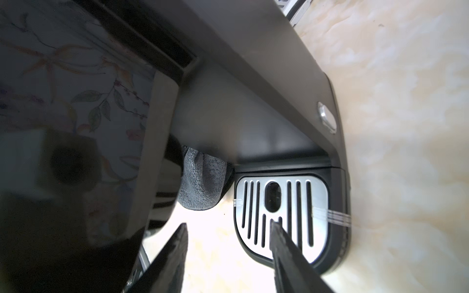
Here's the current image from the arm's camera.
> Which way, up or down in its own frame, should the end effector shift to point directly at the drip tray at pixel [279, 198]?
Down.
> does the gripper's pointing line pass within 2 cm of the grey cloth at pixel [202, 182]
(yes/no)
No.
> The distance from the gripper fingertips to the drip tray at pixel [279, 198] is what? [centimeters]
9.4 cm.
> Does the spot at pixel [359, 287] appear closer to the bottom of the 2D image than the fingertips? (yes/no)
Yes.
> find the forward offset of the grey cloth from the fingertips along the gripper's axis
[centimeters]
9.3 cm.
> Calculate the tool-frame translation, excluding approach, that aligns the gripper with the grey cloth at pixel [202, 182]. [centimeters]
Left by 3.3 cm; down by 4.2 cm.
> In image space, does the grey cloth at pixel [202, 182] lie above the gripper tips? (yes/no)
Yes.
